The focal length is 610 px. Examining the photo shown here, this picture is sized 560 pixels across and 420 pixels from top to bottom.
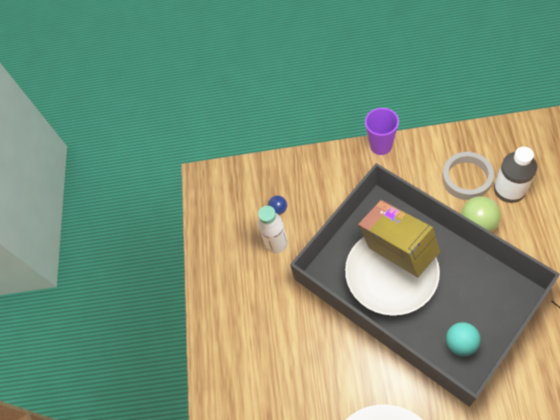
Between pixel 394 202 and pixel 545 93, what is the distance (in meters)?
1.507

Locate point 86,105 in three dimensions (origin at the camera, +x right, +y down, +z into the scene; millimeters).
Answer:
(-831, -447, 2653)

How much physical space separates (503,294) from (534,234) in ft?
0.453

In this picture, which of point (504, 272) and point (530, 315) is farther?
point (504, 272)

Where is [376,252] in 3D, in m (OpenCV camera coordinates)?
(0.176, 0.078, 1.102)

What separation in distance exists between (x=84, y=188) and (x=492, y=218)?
5.903 ft

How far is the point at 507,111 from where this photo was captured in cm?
236.0

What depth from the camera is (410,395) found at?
3.354 feet

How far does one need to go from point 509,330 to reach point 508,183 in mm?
267

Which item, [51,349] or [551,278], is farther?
[51,349]

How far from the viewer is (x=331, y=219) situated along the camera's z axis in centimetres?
111.5

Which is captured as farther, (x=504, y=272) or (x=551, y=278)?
(x=504, y=272)

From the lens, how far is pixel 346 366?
1.060m

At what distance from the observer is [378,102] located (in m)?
2.461

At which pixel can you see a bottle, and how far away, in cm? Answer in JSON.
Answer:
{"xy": [515, 175], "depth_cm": 108.4}

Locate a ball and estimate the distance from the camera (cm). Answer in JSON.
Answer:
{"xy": [482, 212], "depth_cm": 108.3}

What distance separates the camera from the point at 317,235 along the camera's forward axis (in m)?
1.101

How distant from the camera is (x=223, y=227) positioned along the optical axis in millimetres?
1220

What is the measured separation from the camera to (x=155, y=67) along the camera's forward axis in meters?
2.704
